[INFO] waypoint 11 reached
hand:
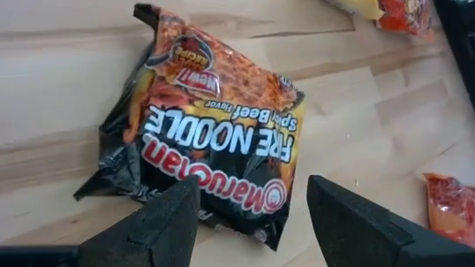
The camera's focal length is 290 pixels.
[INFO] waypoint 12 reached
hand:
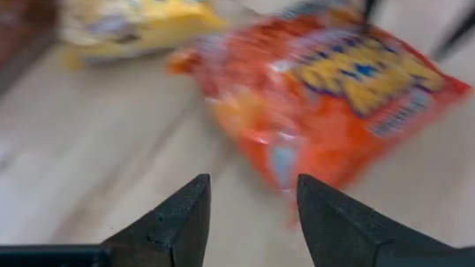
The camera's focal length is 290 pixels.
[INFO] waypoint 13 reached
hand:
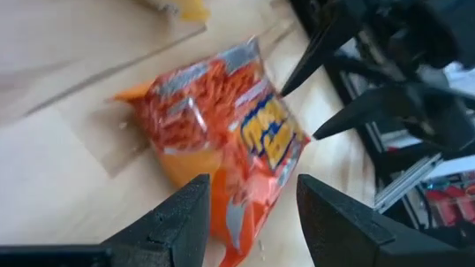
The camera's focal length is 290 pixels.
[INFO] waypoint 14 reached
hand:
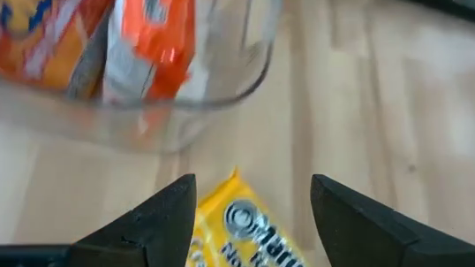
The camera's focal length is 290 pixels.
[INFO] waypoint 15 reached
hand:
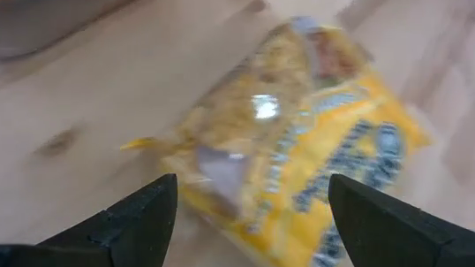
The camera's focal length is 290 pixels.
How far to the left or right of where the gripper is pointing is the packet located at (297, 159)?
The sideways correction needed to align the end effector with the packet located at (297, 159) is 2.2 cm to the right.
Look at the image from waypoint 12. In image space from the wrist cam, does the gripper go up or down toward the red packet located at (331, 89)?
Judging by the wrist camera, the tool tip reaches alignment with the red packet located at (331, 89) by moving up.
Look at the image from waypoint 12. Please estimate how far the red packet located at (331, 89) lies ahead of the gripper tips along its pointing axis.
Projected onto the approach axis, the distance from the fingertips to the red packet located at (331, 89) comes to 6.7 cm.
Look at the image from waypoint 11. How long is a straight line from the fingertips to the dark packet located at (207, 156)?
The straight-line distance between the gripper tips and the dark packet located at (207, 156) is 5.2 cm.
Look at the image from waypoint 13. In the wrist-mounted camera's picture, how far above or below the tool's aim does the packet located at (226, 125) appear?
To bring the jaws onto the packet located at (226, 125) vertically in the wrist view, the gripper should travel 0.6 cm up.
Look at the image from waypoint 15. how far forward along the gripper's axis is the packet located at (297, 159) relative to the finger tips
The forward distance from the fingertips along the tool axis to the packet located at (297, 159) is 2.5 cm.
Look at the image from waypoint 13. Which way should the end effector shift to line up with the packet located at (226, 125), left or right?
To center on the packet located at (226, 125), the arm must translate left.
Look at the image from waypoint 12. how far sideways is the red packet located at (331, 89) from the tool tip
The lateral offset of the red packet located at (331, 89) from the gripper fingertips is 4.9 cm to the right.
